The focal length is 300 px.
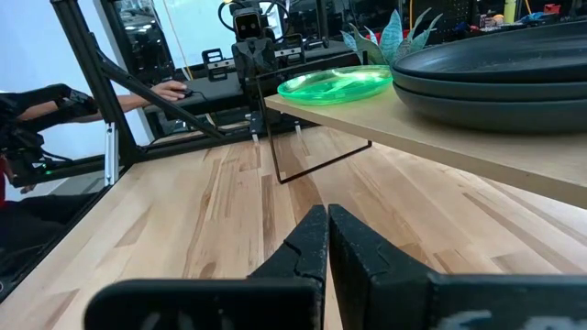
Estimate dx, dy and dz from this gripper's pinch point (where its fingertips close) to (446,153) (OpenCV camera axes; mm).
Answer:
(81, -26, 78)

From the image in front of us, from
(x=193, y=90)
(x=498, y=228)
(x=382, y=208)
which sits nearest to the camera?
(x=498, y=228)

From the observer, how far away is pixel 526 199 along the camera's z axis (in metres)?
0.36

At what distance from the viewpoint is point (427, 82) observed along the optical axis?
0.643ft

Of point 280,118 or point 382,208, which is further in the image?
point 280,118

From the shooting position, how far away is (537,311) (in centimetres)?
3.6

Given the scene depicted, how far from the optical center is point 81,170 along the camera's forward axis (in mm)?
709

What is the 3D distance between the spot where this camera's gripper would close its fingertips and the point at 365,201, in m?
0.32

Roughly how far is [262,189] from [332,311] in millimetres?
261

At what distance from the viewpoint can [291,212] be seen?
0.42 m

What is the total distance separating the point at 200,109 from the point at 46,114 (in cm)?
41.8

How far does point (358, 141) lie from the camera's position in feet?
2.01

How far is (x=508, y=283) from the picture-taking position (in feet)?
0.12

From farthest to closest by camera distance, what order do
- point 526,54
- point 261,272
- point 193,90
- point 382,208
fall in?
point 193,90 > point 382,208 > point 526,54 > point 261,272

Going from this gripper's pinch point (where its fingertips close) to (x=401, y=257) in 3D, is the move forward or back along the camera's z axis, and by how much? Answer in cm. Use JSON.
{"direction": "back", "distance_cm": 4.2}

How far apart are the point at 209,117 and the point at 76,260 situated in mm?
694

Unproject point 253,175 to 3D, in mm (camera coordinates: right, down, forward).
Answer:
(-85, 18, 548)

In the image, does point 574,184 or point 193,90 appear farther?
point 193,90

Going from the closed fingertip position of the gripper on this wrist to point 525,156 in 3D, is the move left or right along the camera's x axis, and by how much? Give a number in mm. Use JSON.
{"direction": "right", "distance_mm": 111}

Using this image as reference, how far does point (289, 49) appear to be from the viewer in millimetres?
550

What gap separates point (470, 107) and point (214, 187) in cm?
44.2

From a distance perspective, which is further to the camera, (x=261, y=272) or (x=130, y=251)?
(x=130, y=251)

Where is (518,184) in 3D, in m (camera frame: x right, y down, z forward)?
(0.114, 0.010, 0.154)

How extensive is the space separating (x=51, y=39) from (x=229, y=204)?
2.12m

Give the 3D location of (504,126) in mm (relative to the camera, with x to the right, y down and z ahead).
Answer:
(121, -23, 175)

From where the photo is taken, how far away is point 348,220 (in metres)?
0.09

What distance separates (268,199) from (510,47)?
34.7cm
